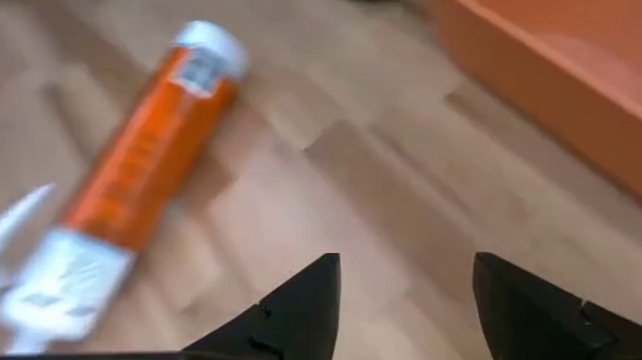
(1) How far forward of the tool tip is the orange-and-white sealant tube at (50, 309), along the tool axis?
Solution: The orange-and-white sealant tube is 9.2 cm ahead.
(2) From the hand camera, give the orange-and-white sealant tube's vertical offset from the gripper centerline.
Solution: Move 8.2 cm down.
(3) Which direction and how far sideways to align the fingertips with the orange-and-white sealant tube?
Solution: 19.7 cm to the left to line up with the orange-and-white sealant tube.
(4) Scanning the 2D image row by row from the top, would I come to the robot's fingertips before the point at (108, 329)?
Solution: Yes.
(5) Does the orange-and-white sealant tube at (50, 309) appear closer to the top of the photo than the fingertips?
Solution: No.
